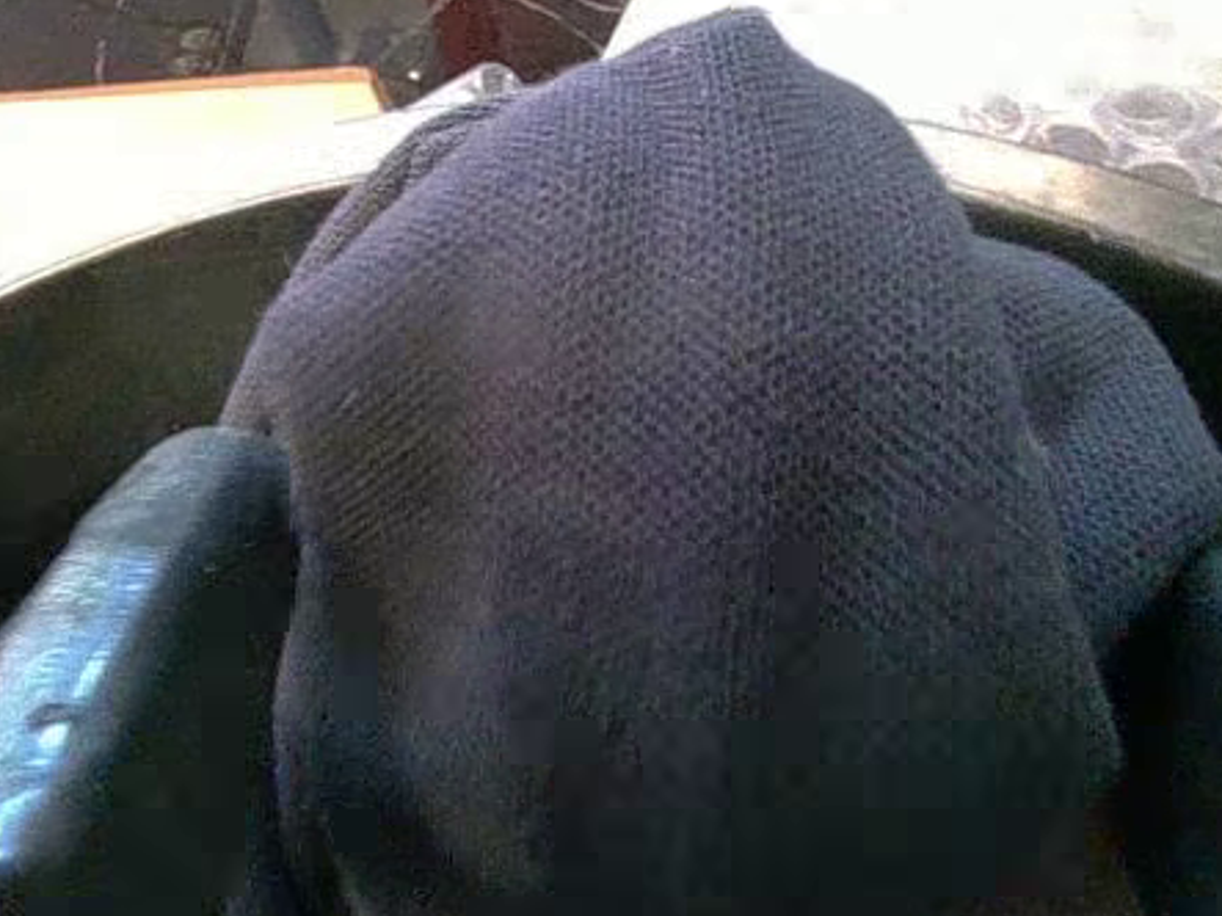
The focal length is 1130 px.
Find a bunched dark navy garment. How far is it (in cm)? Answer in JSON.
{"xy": [696, 486], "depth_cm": 7.0}
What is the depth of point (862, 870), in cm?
7.2
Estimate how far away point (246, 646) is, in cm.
8.1
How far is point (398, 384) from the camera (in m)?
0.08
